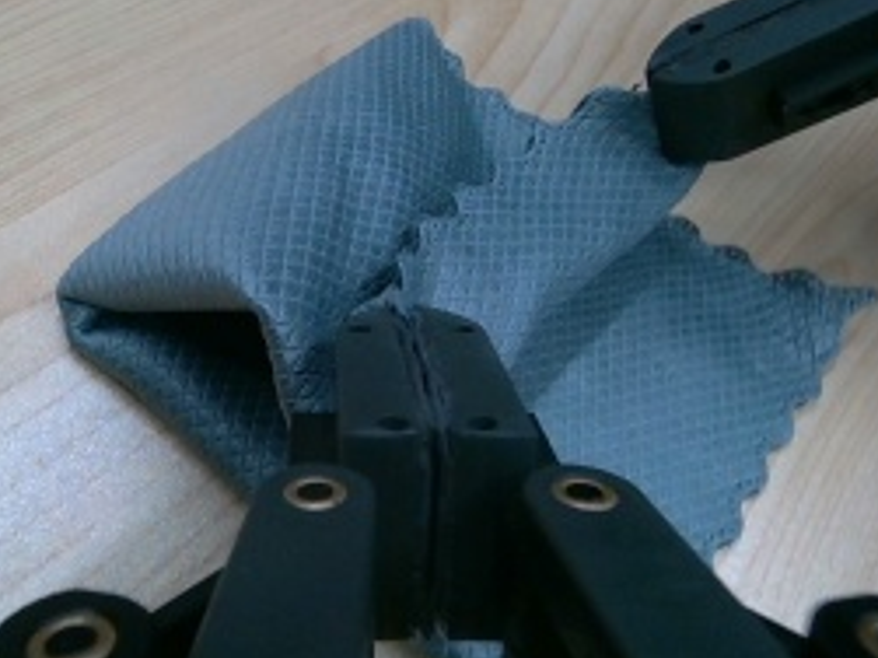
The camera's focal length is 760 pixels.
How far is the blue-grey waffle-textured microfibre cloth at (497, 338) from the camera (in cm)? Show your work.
Physical size ~ 11.2 cm
Edge pixels: (243, 126), (734, 537)
Size in the image = sqrt((734 - 243)**2 + (537 - 126)**2) = 640 px
Distance = focal length * physical size / size in the image = 760 * 11.2 / 640 = 13.3 cm
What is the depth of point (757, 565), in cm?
13.3
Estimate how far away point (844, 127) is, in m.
0.219
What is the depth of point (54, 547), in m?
0.118
